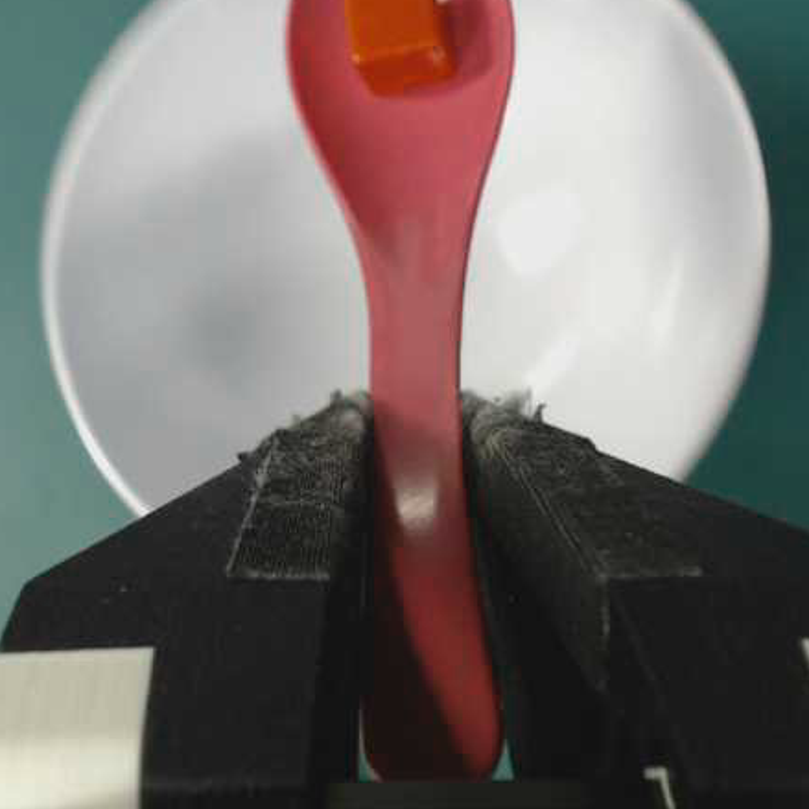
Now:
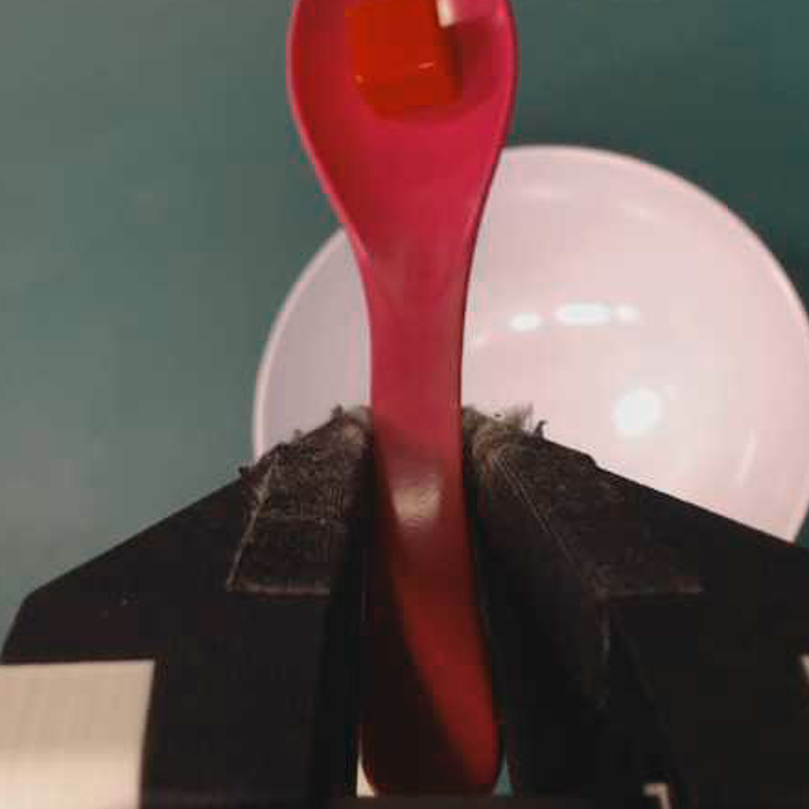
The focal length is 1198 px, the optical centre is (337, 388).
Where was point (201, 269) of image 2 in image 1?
[12, 123]
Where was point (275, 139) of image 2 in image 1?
out of view
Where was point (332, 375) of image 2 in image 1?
[153, 223]
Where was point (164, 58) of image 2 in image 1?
out of view
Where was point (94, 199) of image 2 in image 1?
out of view
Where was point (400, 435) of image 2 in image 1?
moved
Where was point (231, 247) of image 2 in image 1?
[46, 94]
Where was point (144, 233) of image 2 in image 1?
out of view
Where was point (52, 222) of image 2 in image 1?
out of view
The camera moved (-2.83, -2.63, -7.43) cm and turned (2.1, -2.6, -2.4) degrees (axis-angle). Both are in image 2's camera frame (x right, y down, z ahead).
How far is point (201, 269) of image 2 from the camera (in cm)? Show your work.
In image 1: (12, 123)
Lens distortion: small
With the camera's turn undone = (12, 123) rotated by (-2.1, 2.6, 2.4) degrees = (82, 159)
Shift in x = 82 - 201 = -119 px
Pixels from centre = 82 - 337 = -255 px
Depth = (focal length * move right - pixels from centre * move ahead) / shift = (1198 * (-2.83) - (-255) * (-7.43)) / (-119) = (-3390.34 - 1894.65) / (-119) = -5284.99 / (-119) = 44.4 cm
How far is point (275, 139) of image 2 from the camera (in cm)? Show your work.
In image 1: out of view, so can't triangulate
Depth ≈ 44.8 cm
